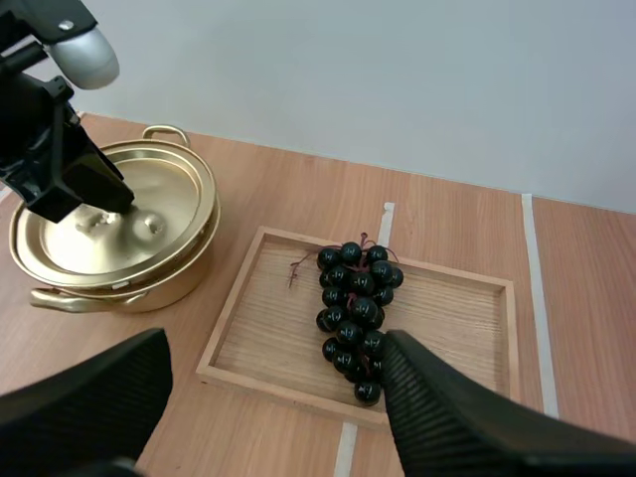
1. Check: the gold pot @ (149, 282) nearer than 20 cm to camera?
No.
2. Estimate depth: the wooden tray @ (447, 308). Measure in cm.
36.8
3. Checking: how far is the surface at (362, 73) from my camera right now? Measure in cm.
39.8
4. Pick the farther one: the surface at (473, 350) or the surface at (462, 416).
surface at (473, 350)
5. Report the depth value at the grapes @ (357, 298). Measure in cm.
32.4
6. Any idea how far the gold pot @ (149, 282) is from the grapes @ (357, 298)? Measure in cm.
17.0
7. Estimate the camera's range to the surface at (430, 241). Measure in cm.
42.6
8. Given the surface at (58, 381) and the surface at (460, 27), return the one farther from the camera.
surface at (460, 27)
